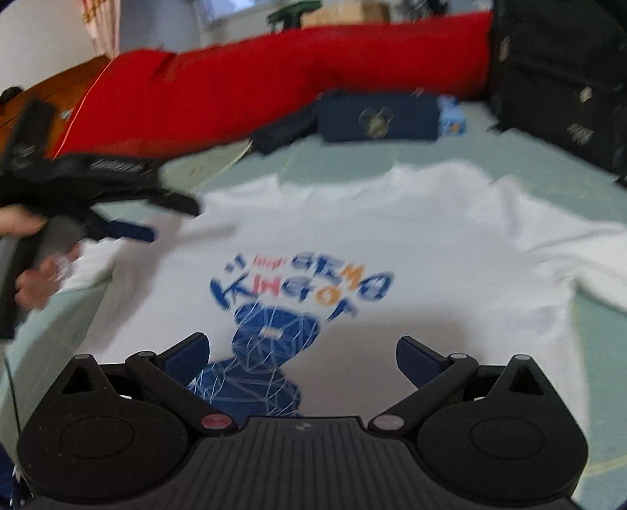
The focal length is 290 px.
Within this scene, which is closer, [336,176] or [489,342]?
[489,342]

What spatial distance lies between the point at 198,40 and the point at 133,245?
2.54 m

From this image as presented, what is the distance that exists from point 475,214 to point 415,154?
171 millimetres

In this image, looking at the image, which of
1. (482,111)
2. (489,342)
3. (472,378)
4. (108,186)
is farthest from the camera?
(482,111)

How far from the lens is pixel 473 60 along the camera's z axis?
410 millimetres

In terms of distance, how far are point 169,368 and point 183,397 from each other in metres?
0.03

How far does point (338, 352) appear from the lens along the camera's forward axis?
17.7 centimetres

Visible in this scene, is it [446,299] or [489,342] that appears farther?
[446,299]

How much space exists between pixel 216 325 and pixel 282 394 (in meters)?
0.08

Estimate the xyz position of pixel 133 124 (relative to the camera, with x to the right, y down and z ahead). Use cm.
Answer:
(-44.2, -37.6, 59.6)

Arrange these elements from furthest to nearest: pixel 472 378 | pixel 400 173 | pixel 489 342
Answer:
pixel 400 173 > pixel 489 342 > pixel 472 378

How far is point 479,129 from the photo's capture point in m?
0.39

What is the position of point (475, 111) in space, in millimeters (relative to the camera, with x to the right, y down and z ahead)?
(350, -322, 455)

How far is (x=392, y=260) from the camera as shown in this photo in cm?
21.8

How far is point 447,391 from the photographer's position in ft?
0.22

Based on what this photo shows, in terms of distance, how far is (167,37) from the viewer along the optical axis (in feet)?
4.95

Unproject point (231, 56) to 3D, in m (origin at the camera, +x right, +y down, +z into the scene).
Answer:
(-0.183, -0.538, 0.578)

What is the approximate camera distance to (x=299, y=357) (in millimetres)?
182

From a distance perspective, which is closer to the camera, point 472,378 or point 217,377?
point 472,378

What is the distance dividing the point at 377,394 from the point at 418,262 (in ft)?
0.34

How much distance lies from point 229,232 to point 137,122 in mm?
568

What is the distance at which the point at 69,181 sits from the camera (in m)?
0.15

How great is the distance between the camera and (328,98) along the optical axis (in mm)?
404
